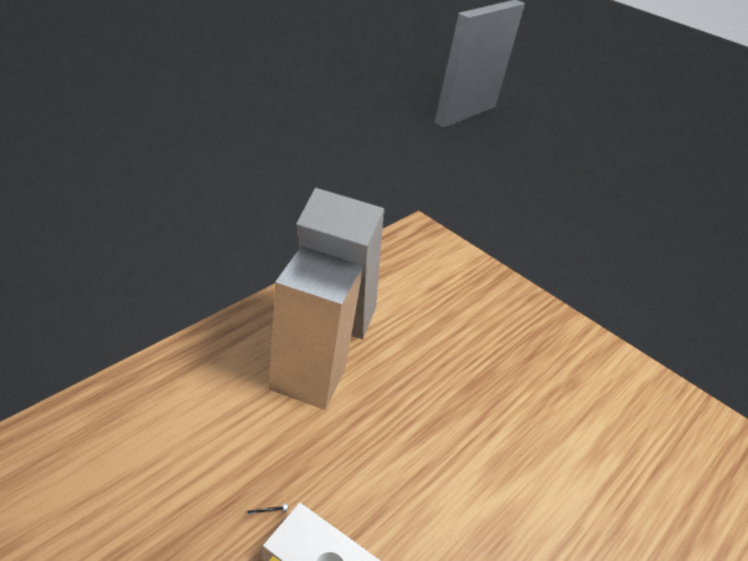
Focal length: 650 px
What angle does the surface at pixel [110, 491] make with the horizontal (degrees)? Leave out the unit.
0
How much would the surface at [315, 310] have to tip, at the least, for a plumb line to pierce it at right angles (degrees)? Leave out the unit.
90
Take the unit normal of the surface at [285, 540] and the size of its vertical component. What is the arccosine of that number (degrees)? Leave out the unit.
0
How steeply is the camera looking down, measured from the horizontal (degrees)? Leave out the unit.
40
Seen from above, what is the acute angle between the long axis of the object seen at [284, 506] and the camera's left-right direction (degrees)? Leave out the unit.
14
